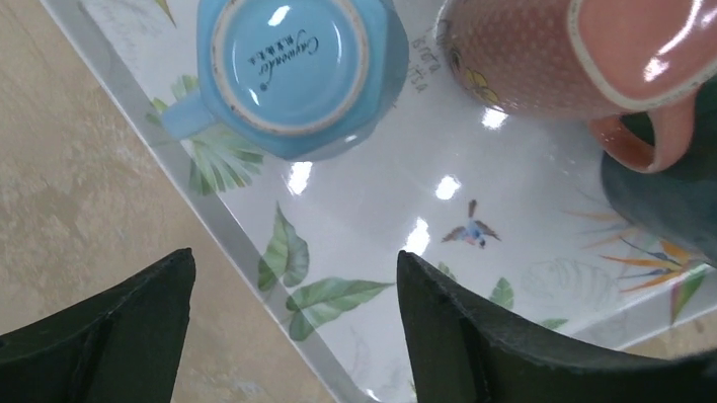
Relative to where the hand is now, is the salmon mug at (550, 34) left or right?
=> right
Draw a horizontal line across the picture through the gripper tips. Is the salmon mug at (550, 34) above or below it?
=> above
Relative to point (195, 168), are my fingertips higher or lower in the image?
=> lower
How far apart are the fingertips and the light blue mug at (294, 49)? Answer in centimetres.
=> 6.9
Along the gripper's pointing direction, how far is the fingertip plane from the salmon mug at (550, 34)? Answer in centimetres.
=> 4.8
